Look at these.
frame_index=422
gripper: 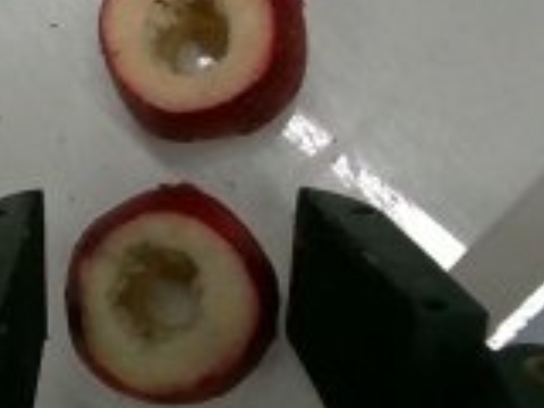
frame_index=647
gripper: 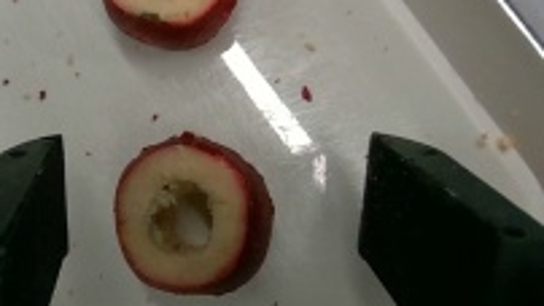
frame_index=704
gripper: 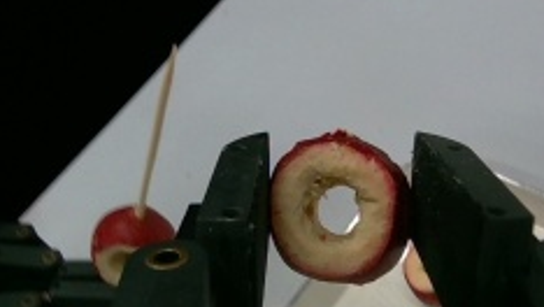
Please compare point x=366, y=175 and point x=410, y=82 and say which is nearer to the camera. point x=366, y=175
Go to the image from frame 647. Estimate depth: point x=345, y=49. 12.9 centimeters
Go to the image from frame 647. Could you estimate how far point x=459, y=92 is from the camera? 12.9 centimeters
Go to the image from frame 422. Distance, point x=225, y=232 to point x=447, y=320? 3.6 centimeters
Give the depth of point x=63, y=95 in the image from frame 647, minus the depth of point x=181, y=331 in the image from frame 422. 2.5 centimeters
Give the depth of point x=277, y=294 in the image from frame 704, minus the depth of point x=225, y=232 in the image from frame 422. 16.9 centimeters
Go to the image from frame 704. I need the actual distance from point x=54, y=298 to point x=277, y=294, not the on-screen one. 10.8 centimeters
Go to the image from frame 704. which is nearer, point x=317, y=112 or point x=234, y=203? point x=234, y=203
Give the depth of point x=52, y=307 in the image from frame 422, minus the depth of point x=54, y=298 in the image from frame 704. -10.0 centimeters
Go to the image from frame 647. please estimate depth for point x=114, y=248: 12.2 centimeters
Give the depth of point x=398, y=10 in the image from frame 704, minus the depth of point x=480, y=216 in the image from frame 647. 27.4 centimeters
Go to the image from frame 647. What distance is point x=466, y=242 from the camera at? 7.8 centimeters
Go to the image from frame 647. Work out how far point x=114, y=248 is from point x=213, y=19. 5.2 centimeters
